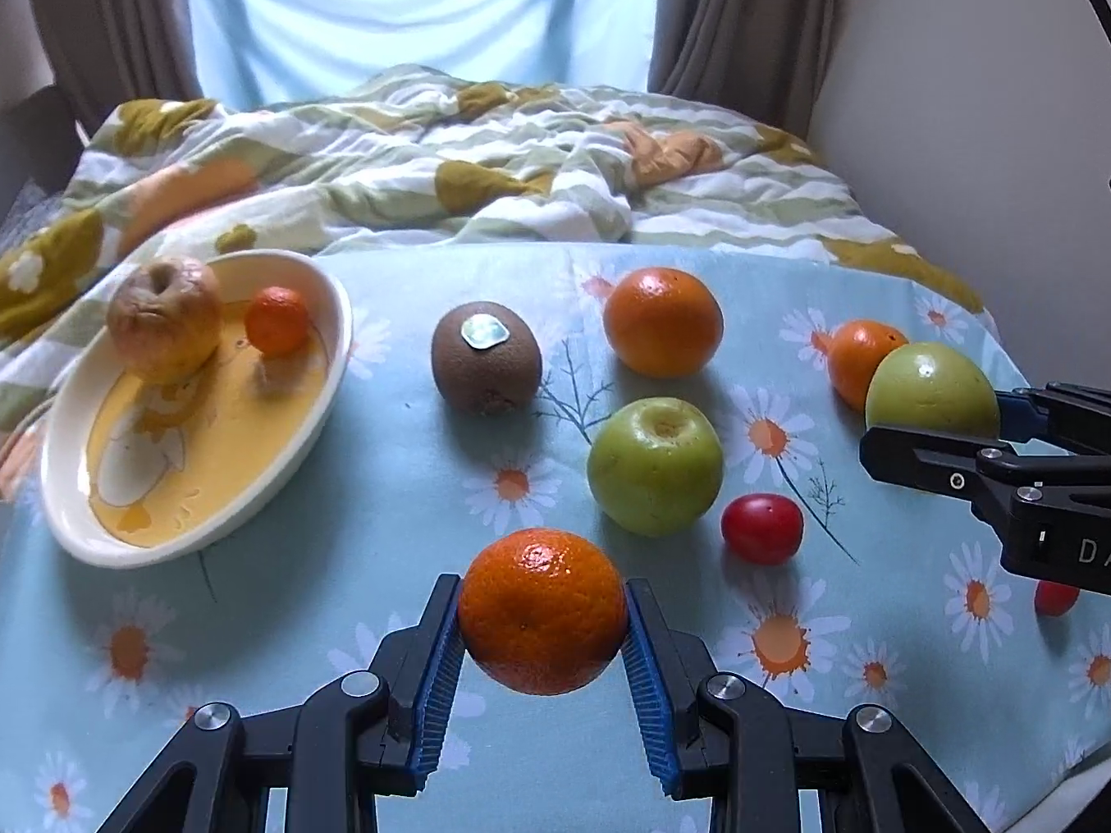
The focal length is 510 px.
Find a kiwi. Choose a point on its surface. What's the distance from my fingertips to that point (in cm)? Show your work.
Where the fingertips would meet: pixel (543, 594), depth ≈ 13.1 cm
Kiwi: pixel (487, 359), depth ≈ 20.9 cm
Forward = object depth - fingertip depth = 20.9 - 13.1 = 7.8 cm
Right of the fingertips ≈ -2.4 cm
Down from the fingertips ≈ -7.8 cm
Total distance = √(forward² + right² + down²) = √(7.8² + (-2.4)² + (-7.8)²) = 11.3 cm
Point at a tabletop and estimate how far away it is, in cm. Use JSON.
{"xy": [352, 535], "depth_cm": 20.0}
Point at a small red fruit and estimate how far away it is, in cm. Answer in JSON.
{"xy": [762, 528], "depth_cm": 18.6}
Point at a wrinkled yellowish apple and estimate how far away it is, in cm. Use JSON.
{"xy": [165, 319], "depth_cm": 18.9}
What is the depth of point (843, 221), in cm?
64.4
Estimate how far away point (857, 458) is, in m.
0.233
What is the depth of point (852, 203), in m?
0.691
